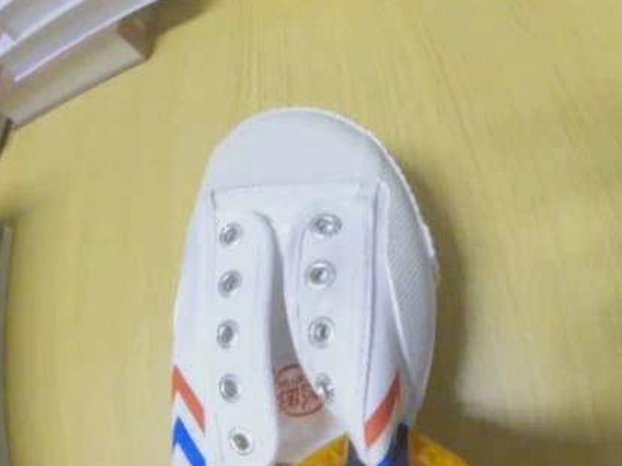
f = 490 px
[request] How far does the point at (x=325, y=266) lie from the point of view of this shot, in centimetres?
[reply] Depth: 14.1 centimetres.
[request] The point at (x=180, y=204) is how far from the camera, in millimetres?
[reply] Approximately 308 millimetres.
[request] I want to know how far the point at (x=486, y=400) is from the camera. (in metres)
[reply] Depth: 0.199 metres.
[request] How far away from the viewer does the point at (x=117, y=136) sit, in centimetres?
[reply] Looks like 35.9 centimetres.
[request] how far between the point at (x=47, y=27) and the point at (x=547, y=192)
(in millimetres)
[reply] Roughly 402 millimetres in a straight line.
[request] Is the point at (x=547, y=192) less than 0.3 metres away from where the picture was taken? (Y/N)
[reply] Y
